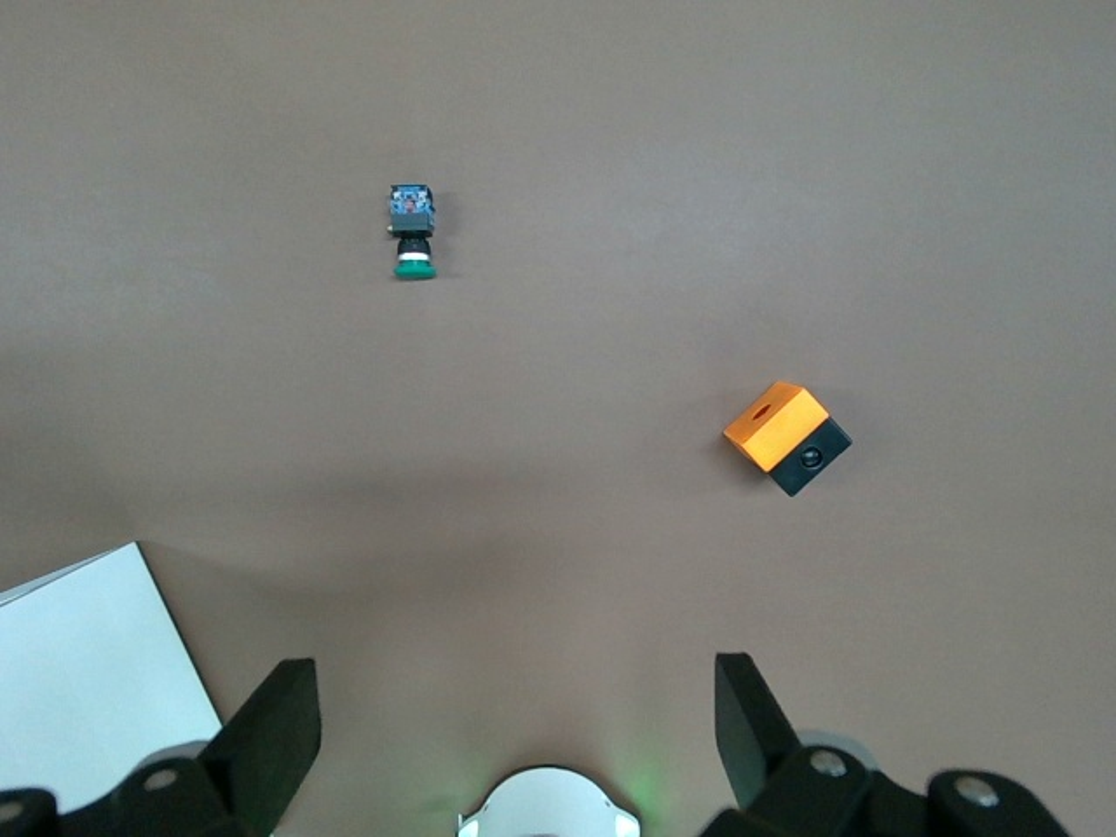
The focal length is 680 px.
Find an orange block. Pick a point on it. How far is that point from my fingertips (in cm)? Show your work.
Where the fingertips would meet: at (517, 666), depth ≈ 16.4 cm
Orange block: at (785, 414), depth ≈ 56.9 cm
Ahead = object depth - fingertip depth = 56.9 - 16.4 = 40.5 cm
Right of the fingertips ≈ 19.9 cm
Down from the fingertips ≈ -6.6 cm
Distance = √(ahead² + right² + down²) = √(40.5² + 19.9² + (-6.6)²) = 45.6 cm
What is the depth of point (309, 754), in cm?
14.4
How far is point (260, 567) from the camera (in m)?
0.671
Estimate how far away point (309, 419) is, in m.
0.650
